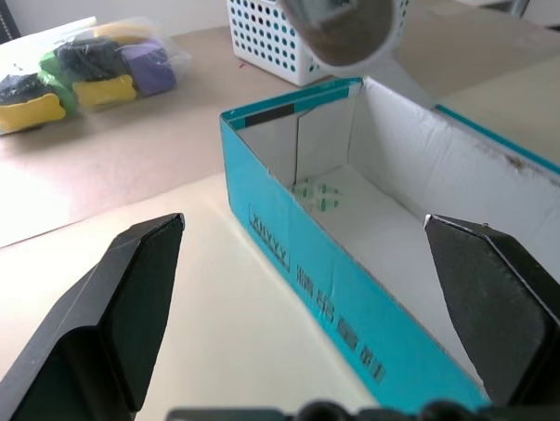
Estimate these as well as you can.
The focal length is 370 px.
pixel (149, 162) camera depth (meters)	0.34
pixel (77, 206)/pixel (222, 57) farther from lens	pixel (222, 57)
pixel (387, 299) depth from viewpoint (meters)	0.15
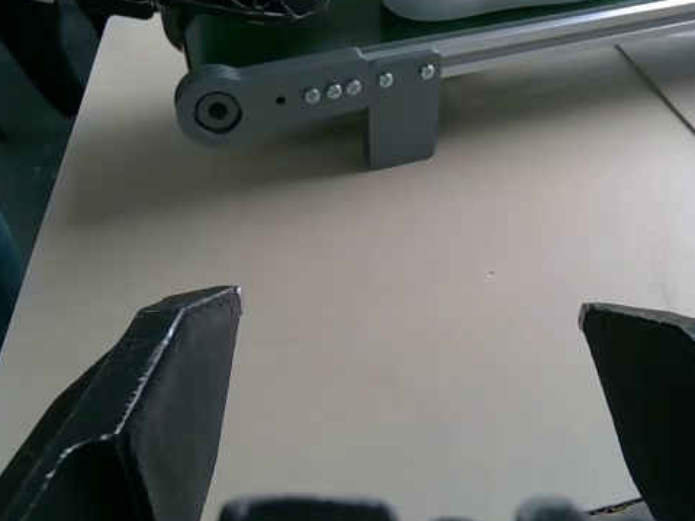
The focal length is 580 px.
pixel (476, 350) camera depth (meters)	0.23
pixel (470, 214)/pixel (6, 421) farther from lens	pixel (470, 214)
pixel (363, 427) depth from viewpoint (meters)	0.21
